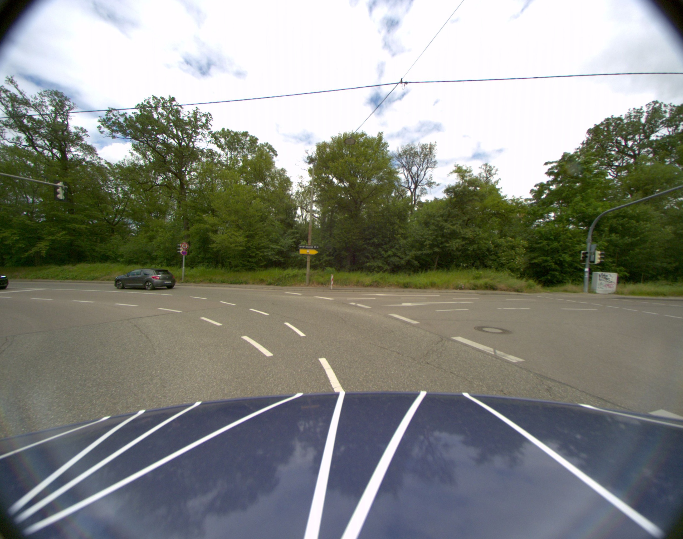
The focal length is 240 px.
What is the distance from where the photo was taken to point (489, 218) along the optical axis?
22.8m

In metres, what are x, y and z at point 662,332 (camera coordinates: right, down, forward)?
(9.63, 1.80, 7.22)

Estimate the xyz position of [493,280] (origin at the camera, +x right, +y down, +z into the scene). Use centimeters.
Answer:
(1131, 62, 1797)

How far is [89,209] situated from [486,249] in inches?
1783

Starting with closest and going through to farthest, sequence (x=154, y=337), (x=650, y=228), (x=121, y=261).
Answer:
(x=154, y=337), (x=650, y=228), (x=121, y=261)

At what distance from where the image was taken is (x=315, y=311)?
9695 millimetres

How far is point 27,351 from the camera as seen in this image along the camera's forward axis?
201 inches

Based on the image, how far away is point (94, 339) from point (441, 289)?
18098 millimetres

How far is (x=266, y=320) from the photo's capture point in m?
7.99

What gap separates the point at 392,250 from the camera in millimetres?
22148

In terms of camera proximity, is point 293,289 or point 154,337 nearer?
point 154,337

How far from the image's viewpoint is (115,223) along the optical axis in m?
39.4

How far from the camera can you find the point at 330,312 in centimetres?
936

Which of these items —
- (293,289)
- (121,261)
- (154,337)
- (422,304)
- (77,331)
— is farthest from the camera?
(121,261)

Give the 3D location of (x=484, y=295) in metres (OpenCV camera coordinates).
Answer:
(9.61, 1.59, 16.25)

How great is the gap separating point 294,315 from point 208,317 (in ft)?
9.61

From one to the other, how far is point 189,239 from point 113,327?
87.2 feet

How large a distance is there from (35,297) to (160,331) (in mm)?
13612

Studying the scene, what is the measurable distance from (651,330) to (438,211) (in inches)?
634

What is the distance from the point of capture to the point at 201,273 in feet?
69.0

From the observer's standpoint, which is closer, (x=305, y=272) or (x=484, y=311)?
(x=484, y=311)

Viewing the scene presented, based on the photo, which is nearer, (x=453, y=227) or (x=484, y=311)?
(x=484, y=311)

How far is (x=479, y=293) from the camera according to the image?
16.5 m
